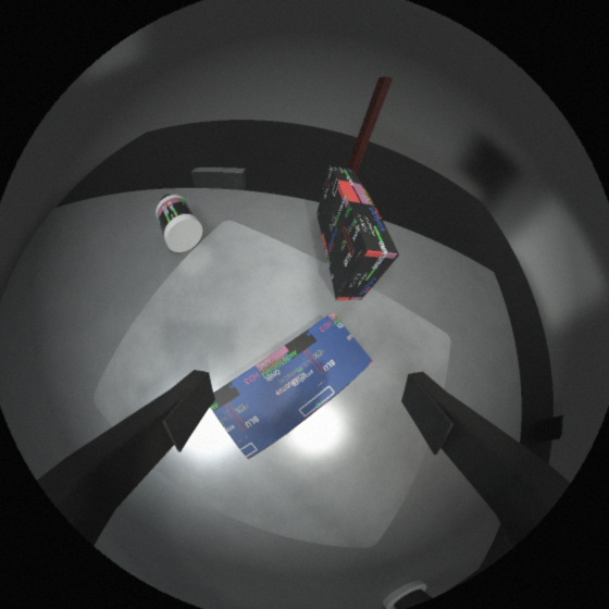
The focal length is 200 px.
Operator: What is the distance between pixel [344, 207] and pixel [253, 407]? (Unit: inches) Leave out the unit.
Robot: 10
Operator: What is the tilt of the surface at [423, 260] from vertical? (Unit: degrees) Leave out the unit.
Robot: 90
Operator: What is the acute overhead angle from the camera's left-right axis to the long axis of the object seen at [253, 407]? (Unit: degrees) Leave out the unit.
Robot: 38
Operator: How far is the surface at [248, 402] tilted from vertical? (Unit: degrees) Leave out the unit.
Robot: 90
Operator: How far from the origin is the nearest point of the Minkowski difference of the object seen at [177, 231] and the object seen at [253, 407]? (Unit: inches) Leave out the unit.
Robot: 8
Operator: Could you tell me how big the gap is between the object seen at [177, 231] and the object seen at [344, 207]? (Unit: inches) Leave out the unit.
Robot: 8
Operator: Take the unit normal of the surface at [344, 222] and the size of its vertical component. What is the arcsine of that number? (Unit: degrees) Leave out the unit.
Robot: 0
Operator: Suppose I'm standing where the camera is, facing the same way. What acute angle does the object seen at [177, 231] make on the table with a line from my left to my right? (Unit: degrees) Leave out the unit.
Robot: 50
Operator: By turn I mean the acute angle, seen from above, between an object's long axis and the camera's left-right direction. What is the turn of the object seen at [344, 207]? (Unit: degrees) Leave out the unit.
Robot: 84
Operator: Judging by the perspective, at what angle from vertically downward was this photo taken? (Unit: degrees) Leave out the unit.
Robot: 28
